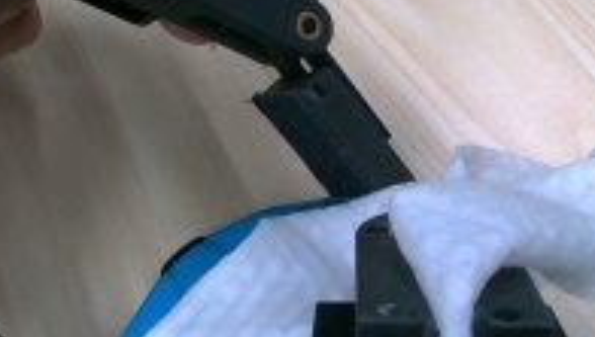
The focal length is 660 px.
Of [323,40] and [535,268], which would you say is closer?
[535,268]

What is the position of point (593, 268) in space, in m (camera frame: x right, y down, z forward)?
(0.038, 0.013, 0.082)

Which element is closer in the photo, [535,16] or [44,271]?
[44,271]

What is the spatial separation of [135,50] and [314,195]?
0.074 meters

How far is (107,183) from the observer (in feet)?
0.570

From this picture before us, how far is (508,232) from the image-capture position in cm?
8.0

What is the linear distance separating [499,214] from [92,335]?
10.5cm

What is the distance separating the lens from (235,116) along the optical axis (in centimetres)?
18.1

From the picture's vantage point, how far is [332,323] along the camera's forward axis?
0.080 metres

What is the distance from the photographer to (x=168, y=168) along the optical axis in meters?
0.174

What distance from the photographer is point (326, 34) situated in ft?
0.407

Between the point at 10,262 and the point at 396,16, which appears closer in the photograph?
the point at 10,262

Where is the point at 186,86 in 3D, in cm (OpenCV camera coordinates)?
(-3.0, -2.2, 18.9)

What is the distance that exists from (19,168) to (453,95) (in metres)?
0.116

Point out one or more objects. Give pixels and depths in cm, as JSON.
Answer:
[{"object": "white wipe", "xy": [538, 232], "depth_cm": 8.0}]

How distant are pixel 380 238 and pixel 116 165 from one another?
10.5 centimetres

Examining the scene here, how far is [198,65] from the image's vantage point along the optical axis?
0.193 metres

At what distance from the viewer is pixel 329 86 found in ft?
0.413
